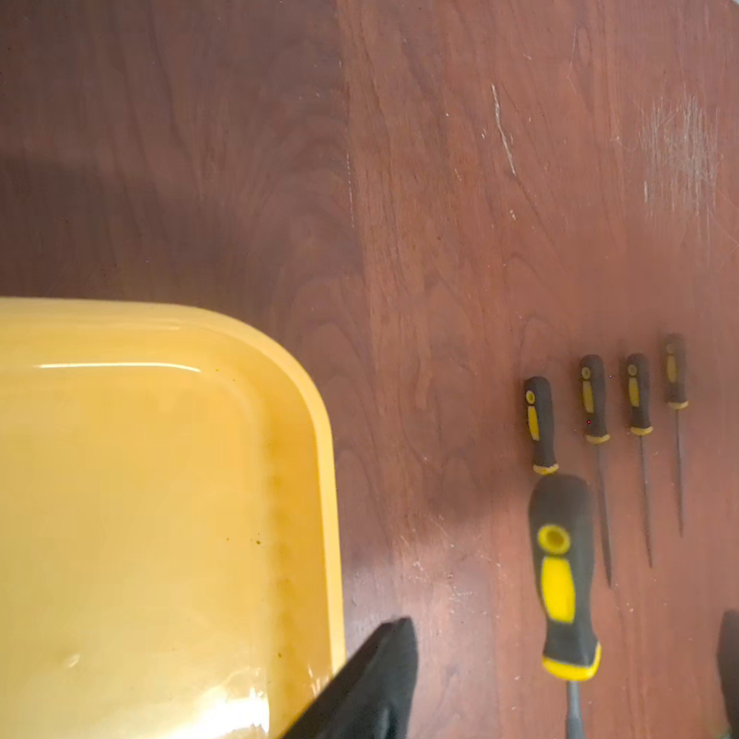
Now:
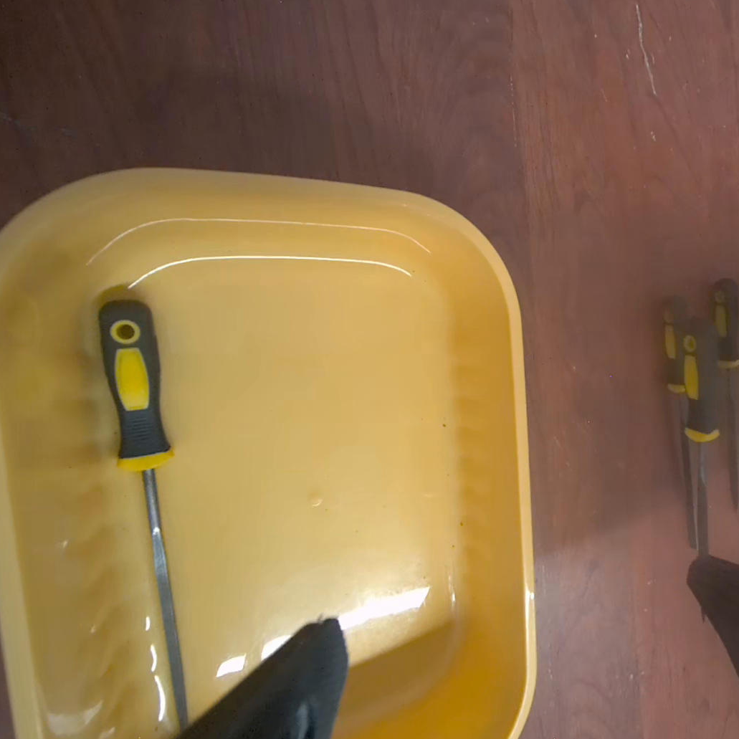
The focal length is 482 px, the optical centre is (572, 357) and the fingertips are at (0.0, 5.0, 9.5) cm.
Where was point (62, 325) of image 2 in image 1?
out of view
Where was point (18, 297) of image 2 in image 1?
out of view
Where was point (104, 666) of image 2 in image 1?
out of view
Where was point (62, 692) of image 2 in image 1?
out of view
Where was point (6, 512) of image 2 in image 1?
out of view
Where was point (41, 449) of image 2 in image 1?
out of view
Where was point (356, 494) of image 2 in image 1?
[130, 641]
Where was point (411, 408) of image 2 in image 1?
[212, 528]
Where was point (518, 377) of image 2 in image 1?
[326, 502]
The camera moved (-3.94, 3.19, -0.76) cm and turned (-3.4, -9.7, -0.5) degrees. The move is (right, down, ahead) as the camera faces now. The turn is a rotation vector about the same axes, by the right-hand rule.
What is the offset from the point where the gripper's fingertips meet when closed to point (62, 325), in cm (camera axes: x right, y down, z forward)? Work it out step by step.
Match in image 1: out of view, so can't triangulate
Estimated depth ≈ 16.6 cm
Right of the camera = (x - centre x) × depth / focal length = (62 - 572) × 16.6 / 482 = -17.6 cm
Down from the camera = (y - centre y) × depth / focal length = (325 - 357) × 16.6 / 482 = -1.1 cm
From the fingertips = (right, down, depth) - fingertips = (-17.6, -1.1, 16.6) - (0.0, 5.0, 9.5) = (-17.6, -6.1, 7.1) cm
Between the fingers? no
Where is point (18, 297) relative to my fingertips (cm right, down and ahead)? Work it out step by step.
Match in image 1: out of view, so can't triangulate
Estimated depth ≈ 13.9 cm
Right of the camera ≈ -16.1 cm
Down from the camera ≈ -1.6 cm
From the fingertips = (right, down, depth) - fingertips = (-16.1, -1.6, 13.9) - (0.0, 5.0, 9.5) = (-16.1, -6.6, 4.4) cm
Between the fingers? no
